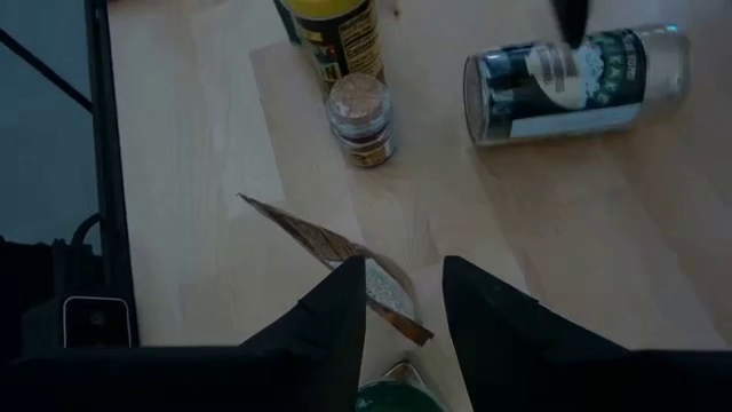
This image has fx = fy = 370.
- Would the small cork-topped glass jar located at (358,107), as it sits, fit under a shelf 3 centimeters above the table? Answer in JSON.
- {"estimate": false}
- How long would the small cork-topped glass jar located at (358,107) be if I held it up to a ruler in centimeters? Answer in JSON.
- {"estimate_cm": 5.9}
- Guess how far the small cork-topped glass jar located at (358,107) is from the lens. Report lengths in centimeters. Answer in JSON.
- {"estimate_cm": 20.8}
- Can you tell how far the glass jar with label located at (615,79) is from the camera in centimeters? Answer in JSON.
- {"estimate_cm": 20.1}
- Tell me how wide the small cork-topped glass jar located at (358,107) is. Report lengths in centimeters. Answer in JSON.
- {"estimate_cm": 3.6}
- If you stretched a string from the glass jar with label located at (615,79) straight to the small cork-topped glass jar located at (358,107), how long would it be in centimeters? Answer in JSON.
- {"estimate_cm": 14.1}
